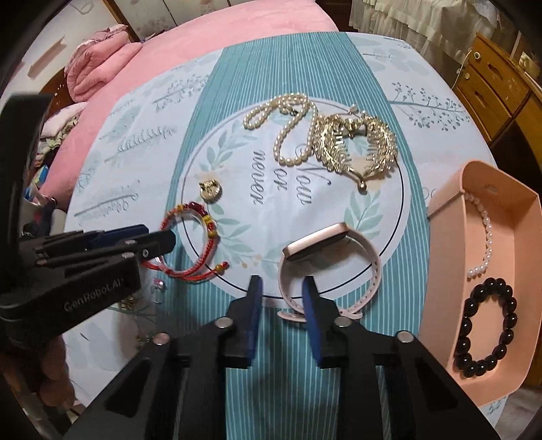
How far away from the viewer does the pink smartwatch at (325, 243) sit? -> Maybe 132 mm.
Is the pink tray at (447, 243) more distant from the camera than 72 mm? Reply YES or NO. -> YES
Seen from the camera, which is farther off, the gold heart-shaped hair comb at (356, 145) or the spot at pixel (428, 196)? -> My answer is the gold heart-shaped hair comb at (356, 145).
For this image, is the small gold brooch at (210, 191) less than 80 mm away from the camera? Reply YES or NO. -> NO
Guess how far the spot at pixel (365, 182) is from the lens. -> Roughly 151 mm.
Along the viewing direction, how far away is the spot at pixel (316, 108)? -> Maybe 178 mm.
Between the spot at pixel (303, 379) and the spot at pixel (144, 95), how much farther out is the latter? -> My estimate is 150 mm.
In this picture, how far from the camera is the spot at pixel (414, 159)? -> About 149 mm from the camera.
